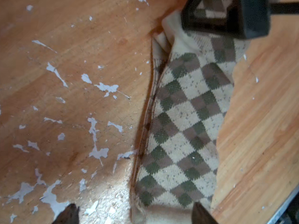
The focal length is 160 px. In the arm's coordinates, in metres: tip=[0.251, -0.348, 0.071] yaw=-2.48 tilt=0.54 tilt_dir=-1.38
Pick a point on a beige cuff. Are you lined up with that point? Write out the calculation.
Beige cuff: pixel (164, 220)
Going straight down, the gripper lands at: (115, 180)
Gap right in the picture ≈ 0.041 m
Gap up in the picture ≈ -0.031 m
Picture right, in the arm's axes = (cos(yaw), sin(yaw)) = (cos(-2.48), sin(-2.48)) = (-0.789, -0.614)
Picture up, in the arm's axes = (-sin(yaw), cos(yaw)) = (0.614, -0.789)
Move = gap right × picture right + gap up × picture up = 0.041 × (-0.789, -0.614) + (-0.031) × (0.614, -0.789) = (-0.051, -0.001) m
Target = tip + move = (0.251, -0.348) + (-0.051, -0.001) = (0.200, -0.349) m
Length of the move = √((-0.051)² + (-0.001)²) = 0.051 m
Lined up (within 0.02 m)? 0.051 ≥ 0.02, so no
